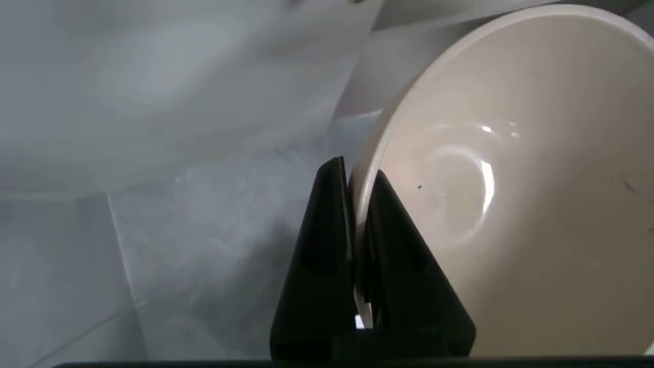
Along the viewing direction, how far away is point 150,129?
Answer: The depth is 0.339 m.
Along the viewing direction, how far away is point 200,63?
Answer: The depth is 0.233 m.
Along the viewing direction, how far away is point 244,279?
Answer: The depth is 0.671 m.
Along the viewing direction, how far away is point 85,336?
Answer: The depth is 0.476 m.
Along the viewing direction, how far away is point 177,202?
Answer: The depth is 0.647 m.
Along the viewing direction, how far away is point 95,198?
Answer: The depth is 0.583 m.
Tell me the distance between the camera and point 18,345.
Answer: Looks like 0.367 m.
Roughly how far is point 177,202 from point 150,129 in the actual scene?
Answer: My estimate is 0.340 m.
